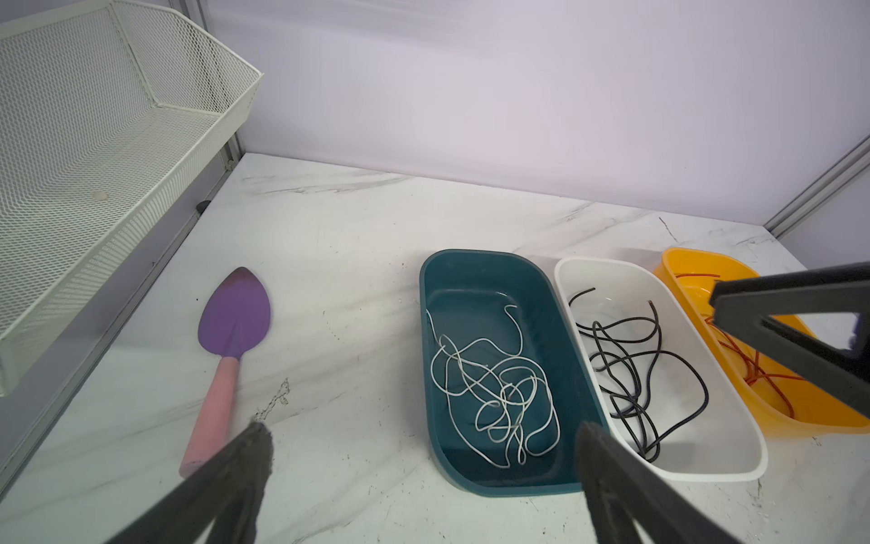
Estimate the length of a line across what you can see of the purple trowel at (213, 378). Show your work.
True size ≈ 19.6 cm
Endpoints: (179, 469), (253, 274)
Apparent size = √((253 − 179)² + (469 − 274)²) = 209 px
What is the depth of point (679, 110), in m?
0.539
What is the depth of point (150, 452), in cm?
26.3
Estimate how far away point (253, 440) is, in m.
0.083
